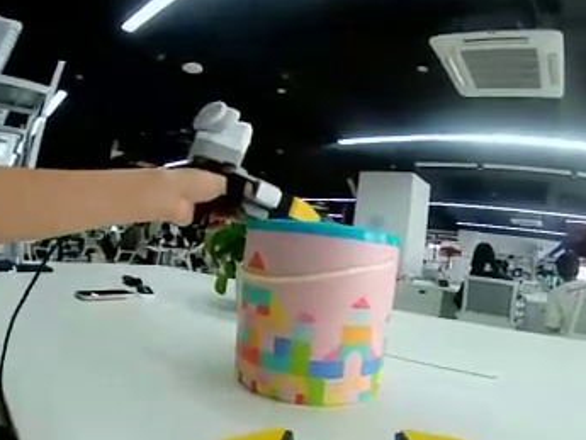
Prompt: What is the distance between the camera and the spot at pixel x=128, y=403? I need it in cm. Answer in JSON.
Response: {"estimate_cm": 30.2}

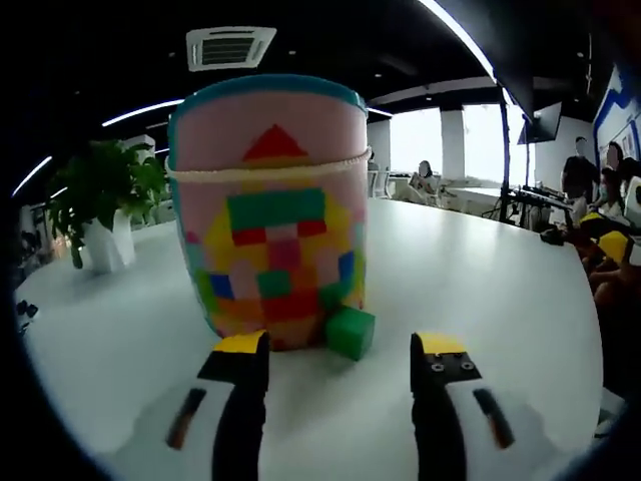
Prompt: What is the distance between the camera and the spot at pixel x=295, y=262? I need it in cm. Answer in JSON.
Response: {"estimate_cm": 13.5}

